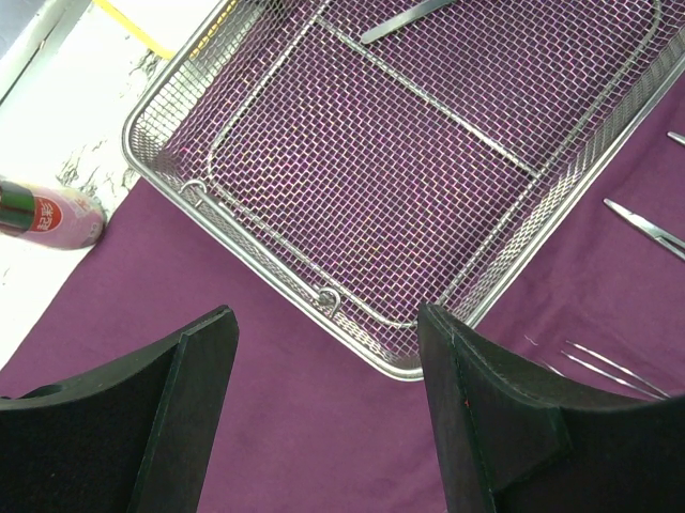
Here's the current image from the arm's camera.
Which side of the fingers is the red-and-white label on, and how far over (centimetres)? Format: JSON Positive means right. -> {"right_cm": -19.5}
How far forward must the end effector still travel before its fingertips come level with the red-and-white label (centimetres)? Format: JSON -> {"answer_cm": 12.8}
